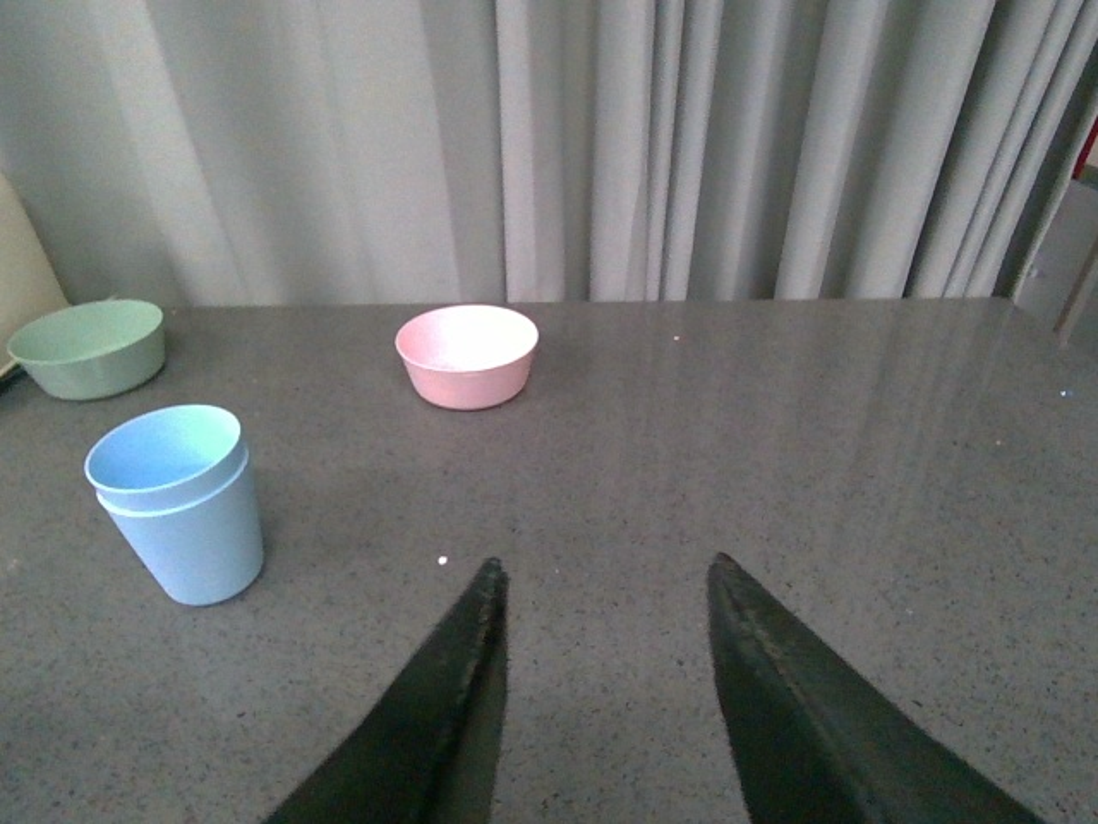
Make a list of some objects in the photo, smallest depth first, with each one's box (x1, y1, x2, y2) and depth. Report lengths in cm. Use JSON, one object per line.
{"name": "light blue cup", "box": [84, 405, 262, 606], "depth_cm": 33.7}
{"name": "pink bowl", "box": [395, 306, 539, 410], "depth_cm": 62.8}
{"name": "green bowl", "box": [7, 300, 165, 400], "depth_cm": 63.8}
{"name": "gray curtain", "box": [0, 0, 1098, 306], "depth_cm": 64.4}

